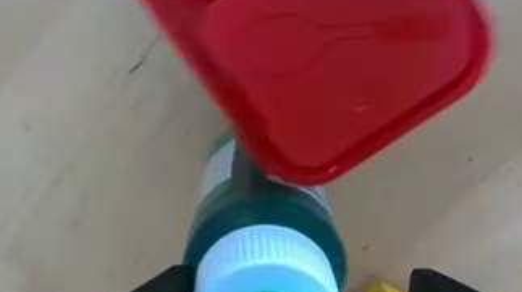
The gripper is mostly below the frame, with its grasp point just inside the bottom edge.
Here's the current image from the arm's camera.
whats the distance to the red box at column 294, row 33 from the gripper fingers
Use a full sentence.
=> From the fingertips, the distance to the red box at column 294, row 33 comes to 0.052 m.
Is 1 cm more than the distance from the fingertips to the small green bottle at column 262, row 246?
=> No.
